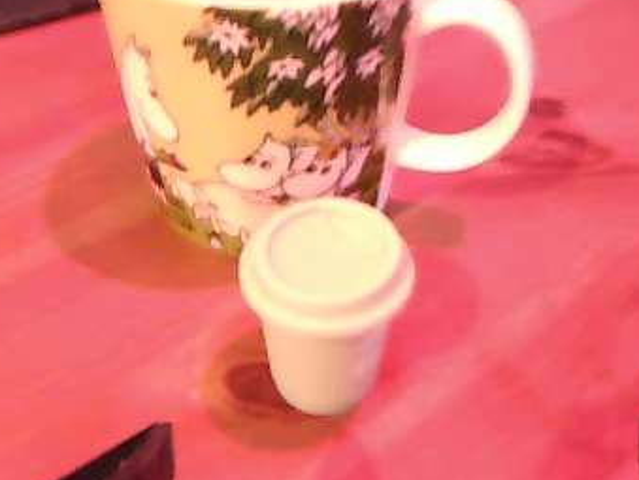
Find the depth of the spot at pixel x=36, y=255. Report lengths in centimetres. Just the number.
23.4
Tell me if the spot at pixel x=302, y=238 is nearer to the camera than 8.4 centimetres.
No.
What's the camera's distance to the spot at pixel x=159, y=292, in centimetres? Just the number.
22.4
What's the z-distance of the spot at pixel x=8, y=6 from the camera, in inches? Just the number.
12.2
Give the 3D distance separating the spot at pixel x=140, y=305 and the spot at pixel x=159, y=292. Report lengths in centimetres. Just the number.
0.6
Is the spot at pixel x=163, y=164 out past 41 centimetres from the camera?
No.
